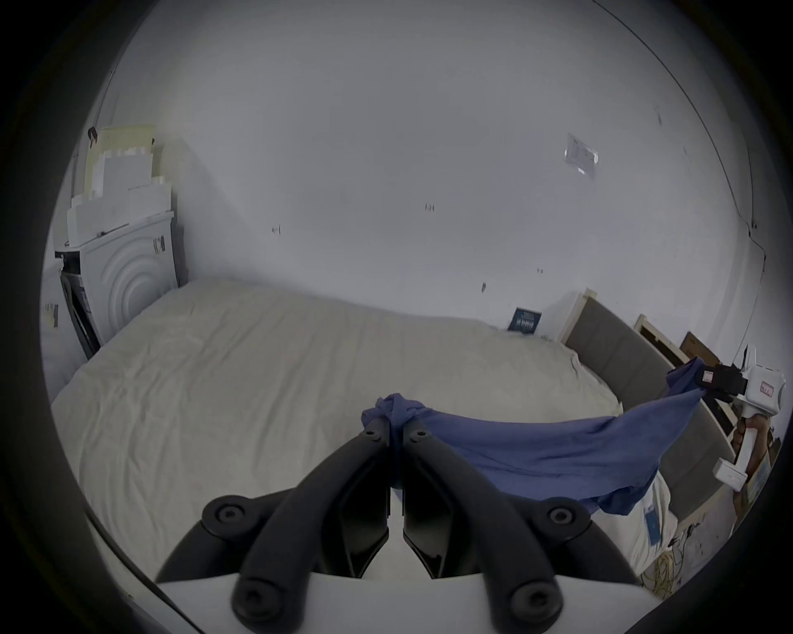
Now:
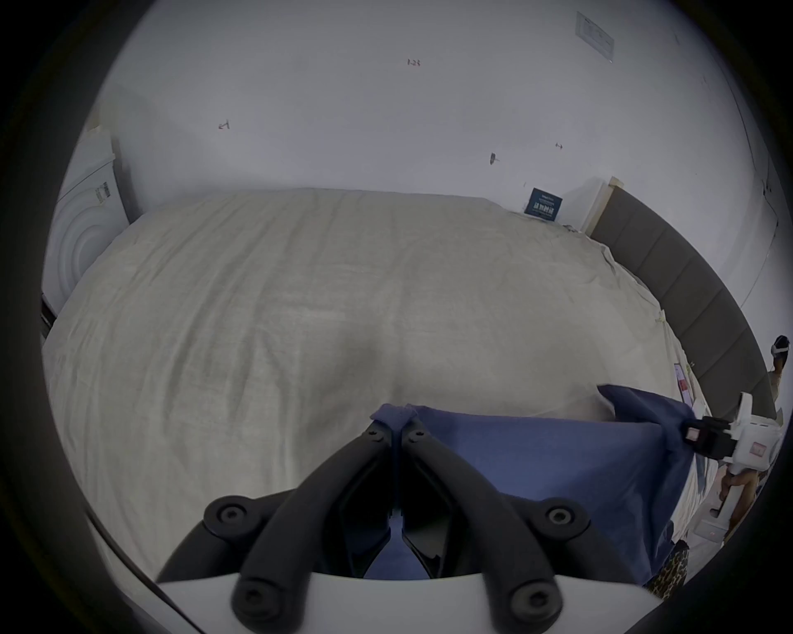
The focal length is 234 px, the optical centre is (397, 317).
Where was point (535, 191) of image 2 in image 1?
[518, 310]
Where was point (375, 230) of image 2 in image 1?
[389, 355]
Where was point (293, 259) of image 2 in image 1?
[335, 372]
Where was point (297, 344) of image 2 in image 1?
[342, 432]
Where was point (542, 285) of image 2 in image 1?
[502, 399]
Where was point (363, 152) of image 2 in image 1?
[384, 277]
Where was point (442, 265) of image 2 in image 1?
[431, 386]
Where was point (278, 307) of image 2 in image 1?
[329, 407]
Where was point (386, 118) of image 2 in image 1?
[404, 253]
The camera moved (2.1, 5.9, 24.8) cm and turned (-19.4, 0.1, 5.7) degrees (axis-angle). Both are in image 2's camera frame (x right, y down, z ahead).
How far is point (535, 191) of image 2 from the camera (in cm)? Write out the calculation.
Match in image 1: (518, 310)
Lens distortion: too large to triangulate
Depth by eye ≈ 76.7 cm
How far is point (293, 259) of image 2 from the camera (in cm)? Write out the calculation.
Match in image 1: (335, 372)
Lens distortion: too large to triangulate
Depth by eye ≈ 38.8 cm
